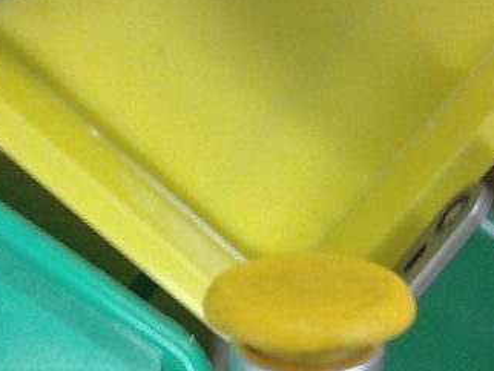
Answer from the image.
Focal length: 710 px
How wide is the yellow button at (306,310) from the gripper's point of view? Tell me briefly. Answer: My estimate is 39 millimeters.
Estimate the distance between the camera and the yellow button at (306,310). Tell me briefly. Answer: 128 millimeters, roughly.
